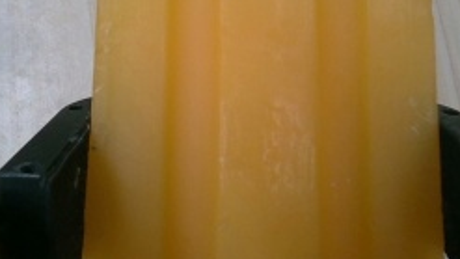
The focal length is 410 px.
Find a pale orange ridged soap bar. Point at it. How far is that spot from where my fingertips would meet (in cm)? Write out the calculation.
Where the fingertips would meet: at (247, 112), depth ≈ 11.2 cm
Pale orange ridged soap bar: at (263, 189), depth ≈ 7.2 cm
Ahead = object depth - fingertip depth = 7.2 - 11.2 = -4.0 cm
Right of the fingertips ≈ 0.0 cm
Down from the fingertips ≈ 1.1 cm
Distance = √(ahead² + right² + down²) = √((-4.0)² + 0.0² + 1.1²) = 4.1 cm
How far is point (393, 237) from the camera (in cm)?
7.2
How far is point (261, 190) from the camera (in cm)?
7.2
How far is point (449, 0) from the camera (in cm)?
20.2
